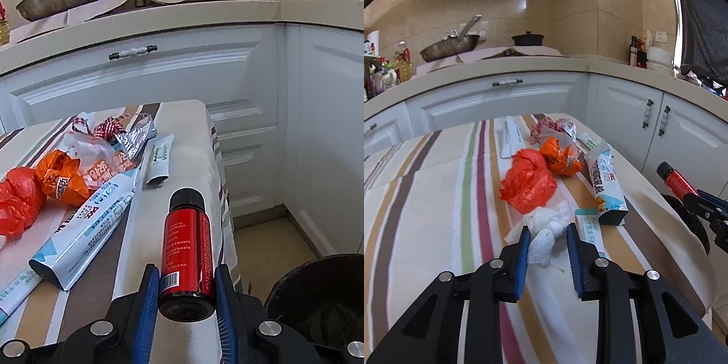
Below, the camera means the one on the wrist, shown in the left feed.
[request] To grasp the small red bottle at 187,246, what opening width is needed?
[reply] 22 millimetres
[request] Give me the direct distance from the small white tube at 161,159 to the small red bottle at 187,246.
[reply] 156 millimetres
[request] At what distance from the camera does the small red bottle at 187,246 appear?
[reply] 126 millimetres
